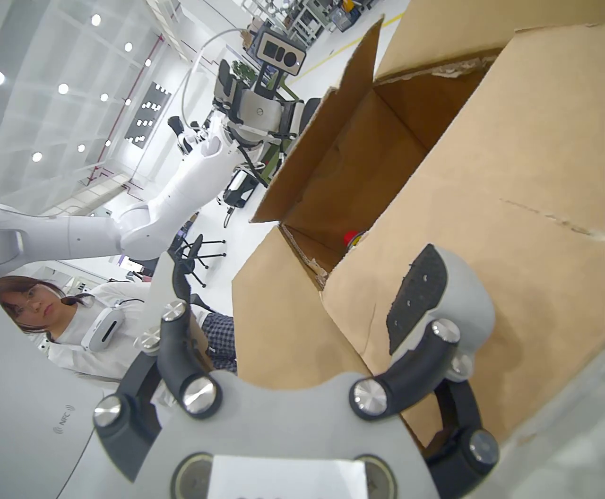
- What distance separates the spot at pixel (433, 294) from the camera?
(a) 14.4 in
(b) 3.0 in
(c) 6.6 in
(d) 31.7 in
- b
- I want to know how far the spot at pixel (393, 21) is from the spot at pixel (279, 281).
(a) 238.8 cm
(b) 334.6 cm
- b
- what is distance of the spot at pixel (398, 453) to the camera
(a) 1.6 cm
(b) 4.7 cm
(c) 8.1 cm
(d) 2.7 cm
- b
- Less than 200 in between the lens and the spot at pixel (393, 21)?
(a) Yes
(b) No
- a
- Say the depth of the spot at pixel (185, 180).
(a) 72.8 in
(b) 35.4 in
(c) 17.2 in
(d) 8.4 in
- c
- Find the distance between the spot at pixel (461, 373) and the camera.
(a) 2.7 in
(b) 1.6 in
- a
